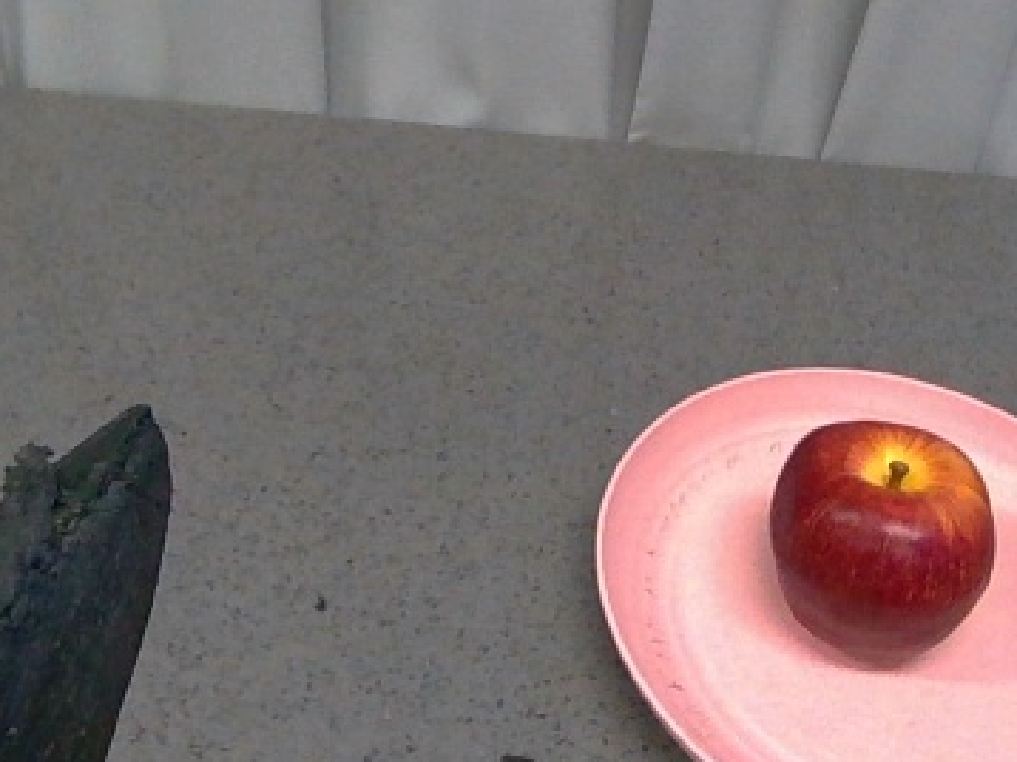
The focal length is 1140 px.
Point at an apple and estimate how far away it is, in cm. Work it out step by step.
Position in the image: (879, 510)
Opposite edges: (771, 543), (992, 543)
Size in pixels = 992 - 771 = 221 px
Real size: about 7.4 cm
Distance = focal length * real size / size in pixels = 1140 * 7.4 / 221 = 38.2 cm
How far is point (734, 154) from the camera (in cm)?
74.2
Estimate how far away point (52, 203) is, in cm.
65.4
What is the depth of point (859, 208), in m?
0.696
